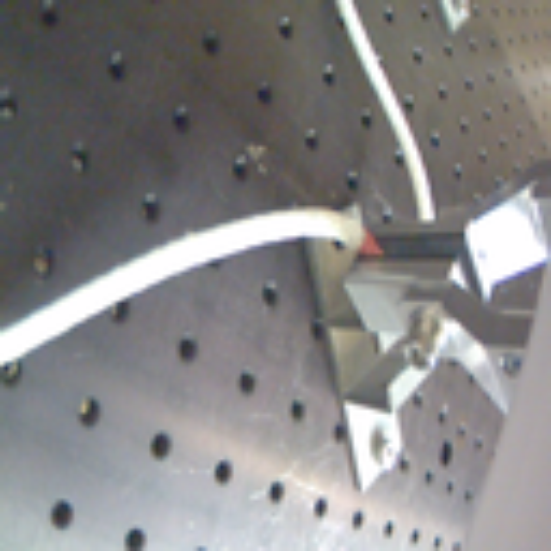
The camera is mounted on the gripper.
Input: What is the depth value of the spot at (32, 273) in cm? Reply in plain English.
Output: The z-distance from the camera to the spot at (32, 273) is 11.2cm.
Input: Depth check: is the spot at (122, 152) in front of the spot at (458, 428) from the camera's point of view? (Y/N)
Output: Y.
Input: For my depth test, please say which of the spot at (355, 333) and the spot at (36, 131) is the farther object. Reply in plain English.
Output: For the spot at (355, 333) versus the spot at (36, 131), the deeper object is the spot at (355, 333).
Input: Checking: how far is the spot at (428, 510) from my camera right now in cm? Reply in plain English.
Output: As far as I can tell, the spot at (428, 510) is 21.5cm from the camera.
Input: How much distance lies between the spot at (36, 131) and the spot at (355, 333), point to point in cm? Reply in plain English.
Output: The straight-line distance between the spot at (36, 131) and the spot at (355, 333) is 12.8cm.
